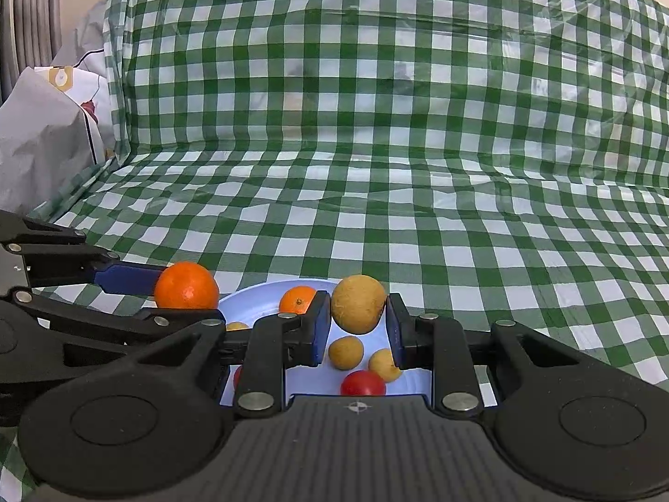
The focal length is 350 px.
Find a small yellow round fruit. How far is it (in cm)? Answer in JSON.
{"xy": [381, 363], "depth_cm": 24.0}
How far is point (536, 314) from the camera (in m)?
0.307
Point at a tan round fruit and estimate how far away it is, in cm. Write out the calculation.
Position in the image: (357, 300)
Endpoints: (347, 331), (366, 275)
Apparent size = sqrt((366 - 347)^2 + (331 - 275)^2) = 59 px
True size: about 2.5 cm
Distance from the camera = focal length * true size / apparent size = 350 * 2.5 / 59 = 14.8 cm
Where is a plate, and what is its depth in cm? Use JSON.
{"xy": [252, 302], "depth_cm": 29.2}
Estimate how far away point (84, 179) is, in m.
0.457
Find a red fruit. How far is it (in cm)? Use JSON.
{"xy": [360, 382], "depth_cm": 21.9}
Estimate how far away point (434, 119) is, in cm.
56.6
